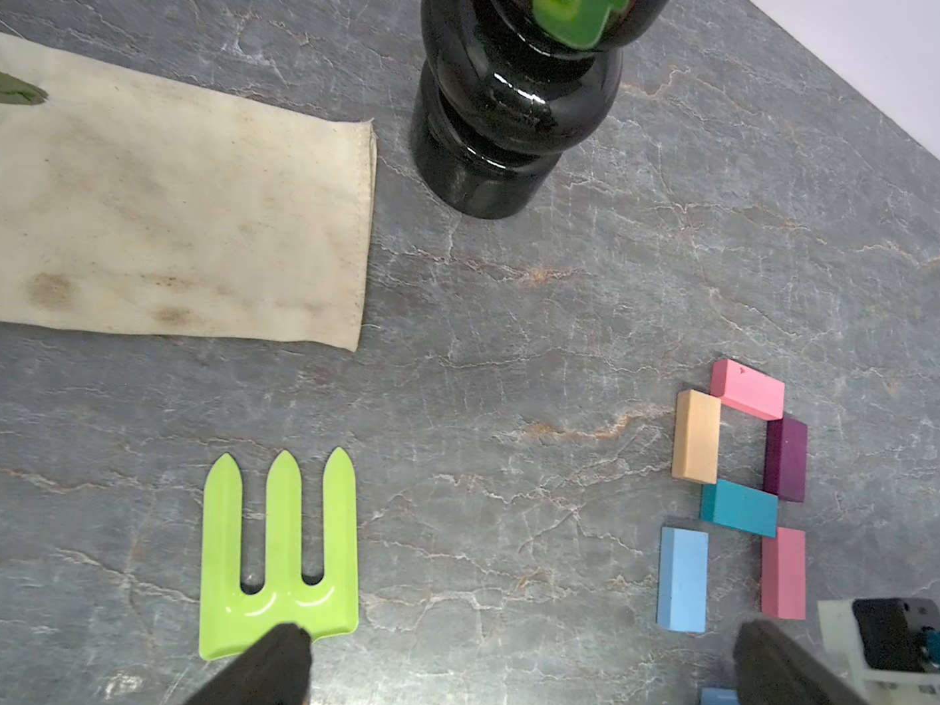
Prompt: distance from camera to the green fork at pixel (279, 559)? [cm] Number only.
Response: 22.3

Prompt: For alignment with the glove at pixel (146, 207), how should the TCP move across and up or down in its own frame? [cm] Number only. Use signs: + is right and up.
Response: (-18.0, 6.5)

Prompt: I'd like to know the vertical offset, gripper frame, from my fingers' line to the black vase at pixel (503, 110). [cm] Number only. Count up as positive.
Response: 10.4

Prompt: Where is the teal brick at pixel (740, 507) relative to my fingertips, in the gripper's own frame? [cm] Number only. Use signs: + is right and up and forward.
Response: (16.6, -12.8, 19.2)

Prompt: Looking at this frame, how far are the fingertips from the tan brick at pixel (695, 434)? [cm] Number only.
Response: 26.0

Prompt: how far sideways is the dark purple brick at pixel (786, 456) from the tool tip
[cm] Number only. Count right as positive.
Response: 21.5

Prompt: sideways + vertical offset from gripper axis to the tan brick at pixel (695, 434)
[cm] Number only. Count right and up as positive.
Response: (13.1, -8.1)

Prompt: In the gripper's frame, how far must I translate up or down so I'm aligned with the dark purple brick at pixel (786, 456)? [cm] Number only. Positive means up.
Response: -11.1

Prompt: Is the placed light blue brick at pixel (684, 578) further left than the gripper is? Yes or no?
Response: No.

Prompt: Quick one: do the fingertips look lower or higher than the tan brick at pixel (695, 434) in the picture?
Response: Lower.

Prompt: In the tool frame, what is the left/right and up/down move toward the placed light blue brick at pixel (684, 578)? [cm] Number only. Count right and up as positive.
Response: (11.4, -14.8)

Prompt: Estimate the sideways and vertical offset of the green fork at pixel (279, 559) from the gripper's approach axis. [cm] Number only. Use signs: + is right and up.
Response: (-11.6, -8.2)

